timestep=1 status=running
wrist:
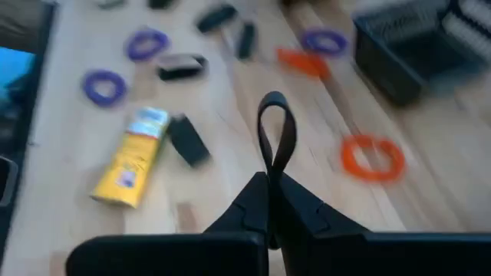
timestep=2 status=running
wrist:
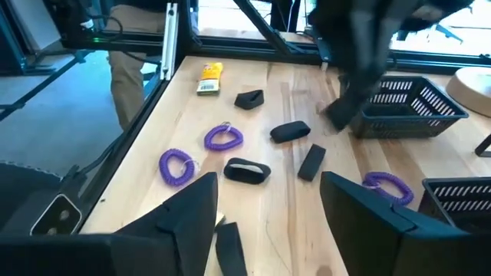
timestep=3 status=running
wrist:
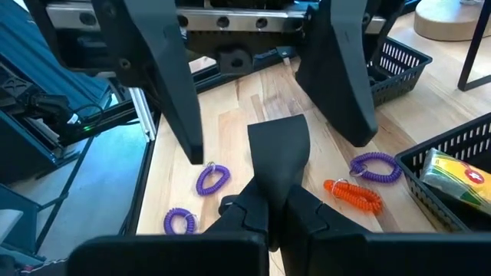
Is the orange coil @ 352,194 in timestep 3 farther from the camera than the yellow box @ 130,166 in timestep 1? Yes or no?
yes
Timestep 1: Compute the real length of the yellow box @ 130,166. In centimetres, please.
9.5 cm
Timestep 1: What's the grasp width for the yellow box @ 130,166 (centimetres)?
3.5 cm
